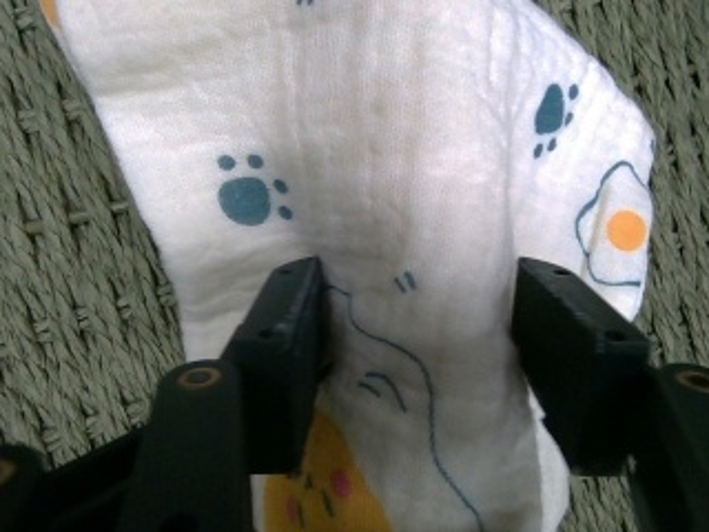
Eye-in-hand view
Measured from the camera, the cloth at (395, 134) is 9.1 cm away.
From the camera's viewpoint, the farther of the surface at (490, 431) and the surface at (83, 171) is the surface at (83, 171).
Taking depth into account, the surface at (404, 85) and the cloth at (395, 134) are 0.9 cm apart.
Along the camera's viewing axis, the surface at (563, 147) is 11.0 cm out.
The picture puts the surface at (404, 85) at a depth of 9.0 cm.
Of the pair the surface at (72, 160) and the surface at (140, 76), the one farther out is the surface at (72, 160).
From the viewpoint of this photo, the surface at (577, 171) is 11.1 cm away.
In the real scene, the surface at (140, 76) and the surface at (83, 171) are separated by 3.6 cm, point to point.
